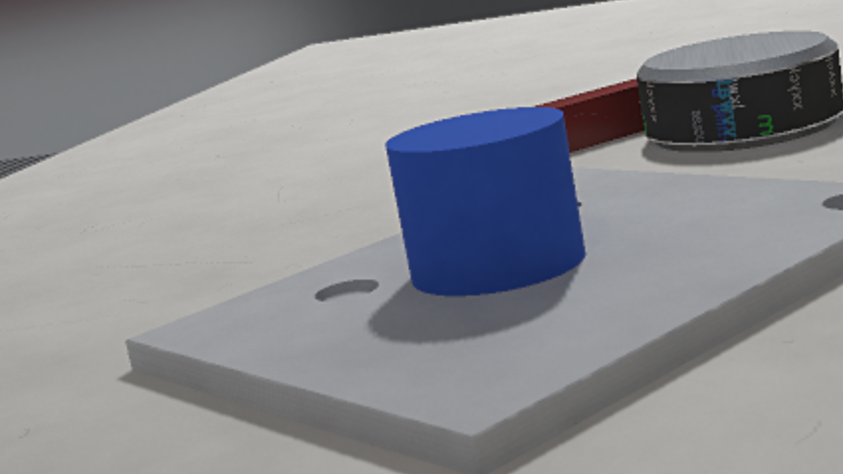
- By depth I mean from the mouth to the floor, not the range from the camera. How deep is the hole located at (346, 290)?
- 0.004 m.
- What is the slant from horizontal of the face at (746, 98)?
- 90 degrees.
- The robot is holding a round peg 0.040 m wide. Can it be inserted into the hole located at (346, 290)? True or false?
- False.
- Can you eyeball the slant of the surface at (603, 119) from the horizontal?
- 90 degrees.
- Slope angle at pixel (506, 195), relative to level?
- 90 degrees.
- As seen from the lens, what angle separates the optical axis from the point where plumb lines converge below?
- 76 degrees.
